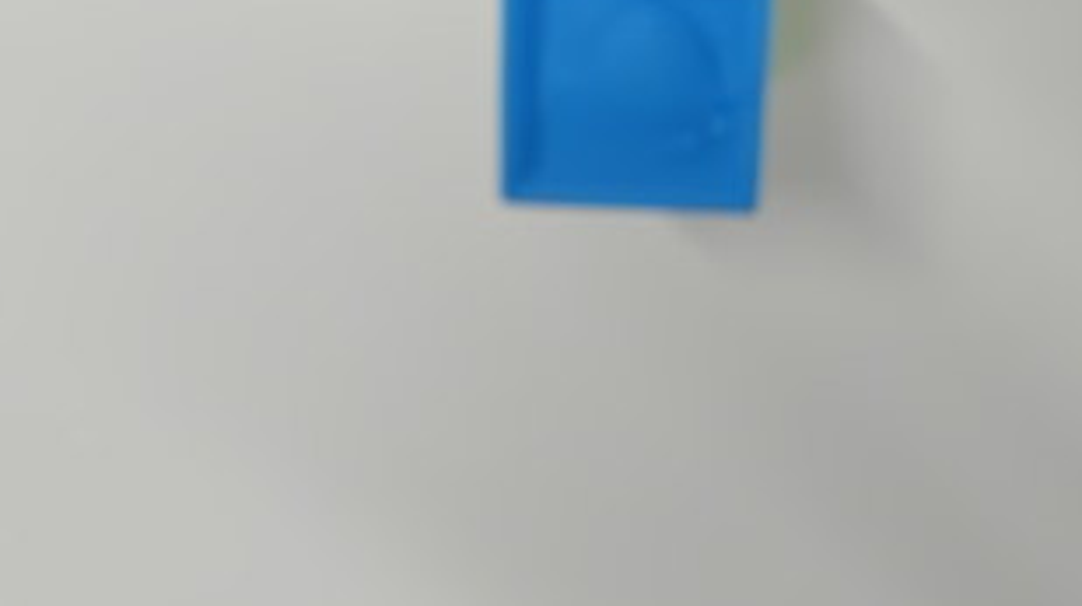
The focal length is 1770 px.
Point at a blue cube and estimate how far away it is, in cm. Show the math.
Pixel: (632, 15)
Edges: (505, 56), (767, 66)
Span in the image = √((767 - 505)² + (66 - 56)²) = 262 px
Real span ≈ 5.3 cm
Distance from the camera = focal length · real span / span in the image = 1770 · 5.3 / 262 = 35.8 cm
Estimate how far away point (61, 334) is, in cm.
48.1
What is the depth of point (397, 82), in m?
0.46
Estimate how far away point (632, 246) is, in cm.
47.5
